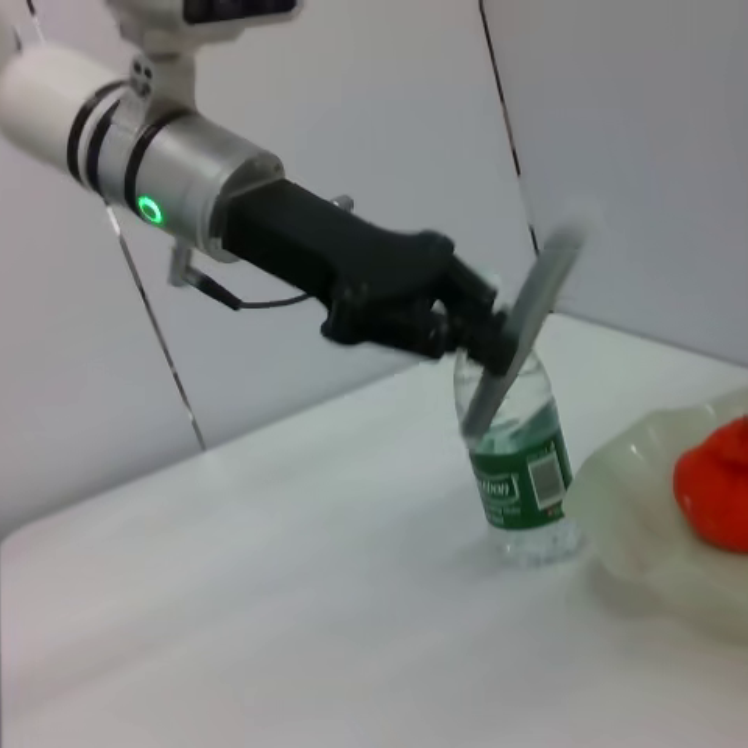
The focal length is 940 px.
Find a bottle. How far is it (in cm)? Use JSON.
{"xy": [522, 468], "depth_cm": 56.0}
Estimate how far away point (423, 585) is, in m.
0.602
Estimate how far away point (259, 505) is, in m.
0.781
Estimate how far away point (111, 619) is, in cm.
66.5
